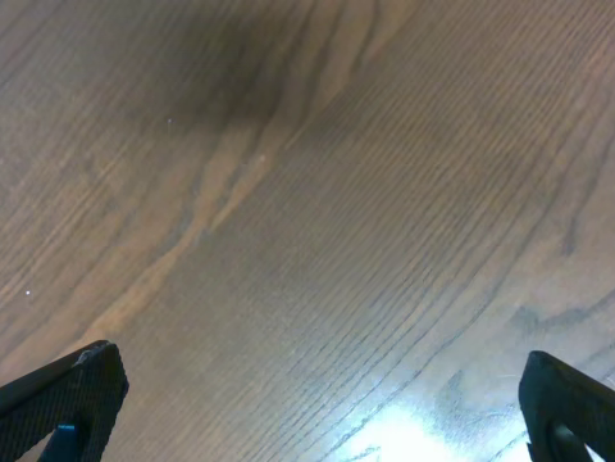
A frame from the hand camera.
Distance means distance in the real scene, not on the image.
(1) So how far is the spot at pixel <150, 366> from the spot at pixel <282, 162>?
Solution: ~16.8 cm.
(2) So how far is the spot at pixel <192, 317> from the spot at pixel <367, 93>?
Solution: ~19.2 cm.
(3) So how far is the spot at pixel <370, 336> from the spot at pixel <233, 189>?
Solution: ~13.5 cm.
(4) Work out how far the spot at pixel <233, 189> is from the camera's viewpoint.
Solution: ~28.4 cm.
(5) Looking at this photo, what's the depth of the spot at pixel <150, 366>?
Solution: ~29.1 cm.
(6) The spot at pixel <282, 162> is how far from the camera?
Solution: ~28.0 cm.
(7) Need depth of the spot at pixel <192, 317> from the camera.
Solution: ~28.7 cm.
